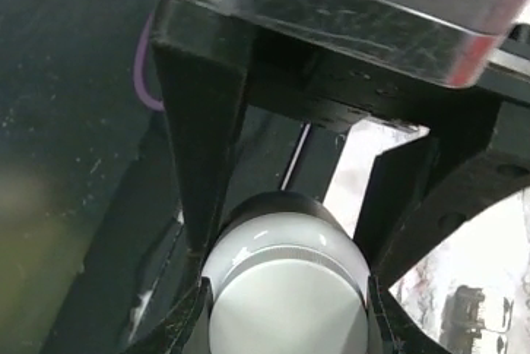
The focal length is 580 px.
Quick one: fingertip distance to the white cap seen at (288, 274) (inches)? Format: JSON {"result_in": 0.7}
